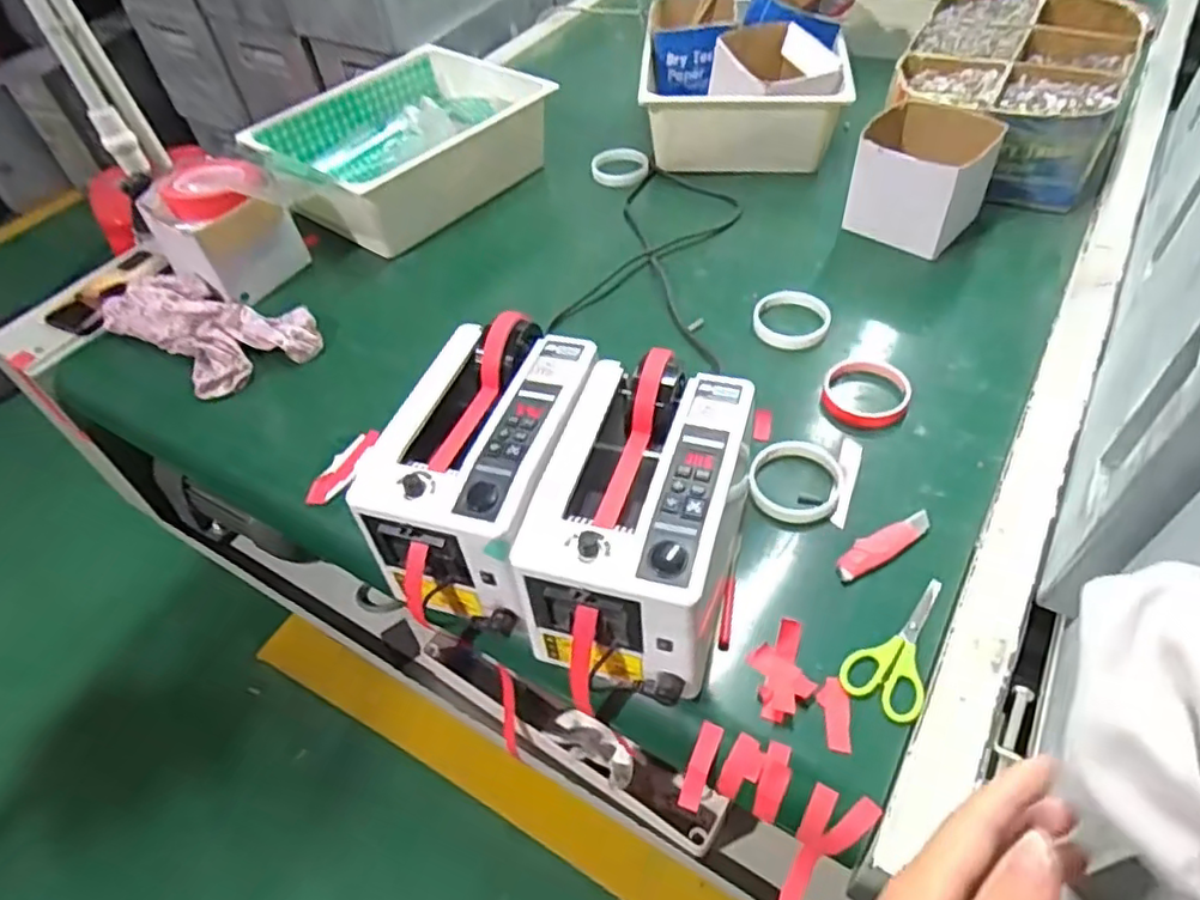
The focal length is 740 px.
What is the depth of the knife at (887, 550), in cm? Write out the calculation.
Opposite edges: (836, 569), (929, 524)
True size parallel to the image plane ~ 9.0 cm
Size in the image = sqrt((929 - 836)**2 + (569 - 524)**2) = 103 px
Depth = focal length * true size / size in the image = 740 * 9.0 / 103 = 64.7 cm
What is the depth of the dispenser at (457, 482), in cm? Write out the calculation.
Opposite edges: (504, 312), (417, 605)
True size parallel to the image plane ~ 26.3 cm
Size in the image = sqrt((504 - 417)**2 + (605 - 312)**2) = 306 px
Depth = focal length * true size / size in the image = 740 * 26.3 / 306 = 63.6 cm
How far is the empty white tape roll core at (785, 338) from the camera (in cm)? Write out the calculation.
Opposite edges: (751, 318), (832, 318)
True size parallel to the image plane ~ 9.2 cm
Size in the image = 832 - 751 = 81 px
Depth = focal length * true size / size in the image = 740 * 9.2 / 81 = 84.0 cm
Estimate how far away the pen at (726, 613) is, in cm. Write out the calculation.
Opposite edges: (730, 575), (722, 651)
True size parallel to the image plane ~ 6.3 cm
Size in the image = sqrt((730 - 722)**2 + (651 - 575)**2) = 76 px
Depth = focal length * true size / size in the image = 740 * 6.3 / 76 = 61.3 cm
